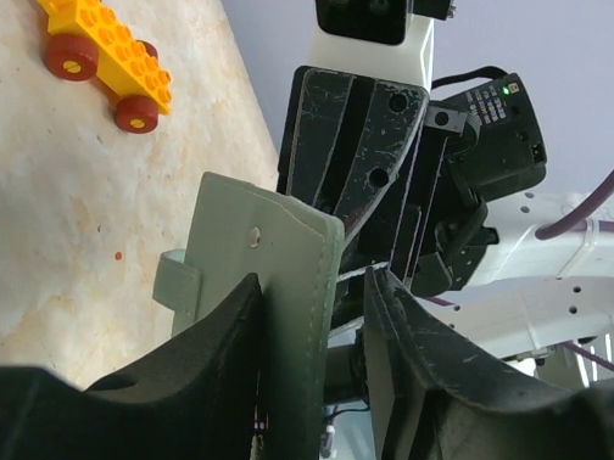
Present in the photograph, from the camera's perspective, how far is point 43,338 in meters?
0.254

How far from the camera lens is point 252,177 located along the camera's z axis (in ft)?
2.001

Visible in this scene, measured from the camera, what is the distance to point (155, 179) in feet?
1.276

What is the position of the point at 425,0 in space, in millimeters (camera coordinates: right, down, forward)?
(51, -98, 219)

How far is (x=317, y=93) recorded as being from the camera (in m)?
0.224

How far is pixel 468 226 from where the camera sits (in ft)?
1.068

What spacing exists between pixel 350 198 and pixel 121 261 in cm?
17.9

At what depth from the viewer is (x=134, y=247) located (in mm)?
344

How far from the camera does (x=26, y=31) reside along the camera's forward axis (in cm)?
28.7

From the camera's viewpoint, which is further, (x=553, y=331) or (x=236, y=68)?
(x=236, y=68)

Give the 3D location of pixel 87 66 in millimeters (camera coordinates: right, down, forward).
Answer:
(-126, -94, 300)

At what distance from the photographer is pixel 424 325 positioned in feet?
0.336

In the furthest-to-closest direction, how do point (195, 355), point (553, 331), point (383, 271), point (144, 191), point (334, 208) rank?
point (553, 331)
point (144, 191)
point (334, 208)
point (383, 271)
point (195, 355)

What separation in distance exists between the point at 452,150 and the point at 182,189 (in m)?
0.229

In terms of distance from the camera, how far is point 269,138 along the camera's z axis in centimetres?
71.6

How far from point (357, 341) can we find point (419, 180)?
358mm

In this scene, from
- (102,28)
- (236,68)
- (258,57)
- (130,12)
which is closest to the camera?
(102,28)

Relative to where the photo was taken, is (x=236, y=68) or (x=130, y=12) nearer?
(x=130, y=12)

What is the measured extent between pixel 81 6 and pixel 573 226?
1.125ft

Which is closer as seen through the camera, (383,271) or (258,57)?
(383,271)

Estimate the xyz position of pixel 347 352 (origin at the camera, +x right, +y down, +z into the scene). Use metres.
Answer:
(0.045, 0.132, 0.575)

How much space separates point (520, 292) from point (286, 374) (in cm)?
43.7

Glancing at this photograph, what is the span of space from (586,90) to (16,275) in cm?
71.1
